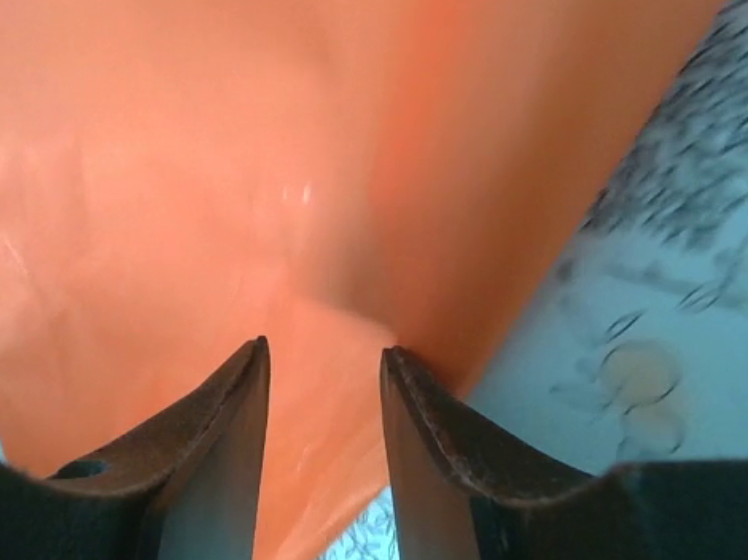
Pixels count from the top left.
### What is the distance that the fingertips are from the paper seen at column 322, row 409? Answer in a sentence.
I estimate 1.3 inches.

